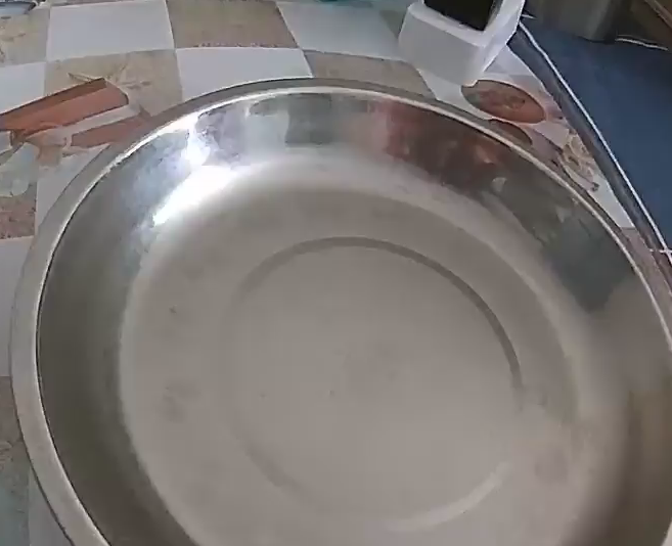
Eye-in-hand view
The spot at pixel 195,232 — depth (centimetres)? Answer in JSON.
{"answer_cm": 23.4}
How far away from the viewer does the spot at pixel 274,184 sit (centimetres)? Answer in JSON.
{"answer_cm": 25.6}
nearer the camera? the spot at pixel 337,99 or the spot at pixel 667,345
Answer in JSON.
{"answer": "spot at pixel 667,345"}
i need the depth for the spot at pixel 42,154
Measure in centimetres. Answer in JSON.
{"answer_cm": 24.8}
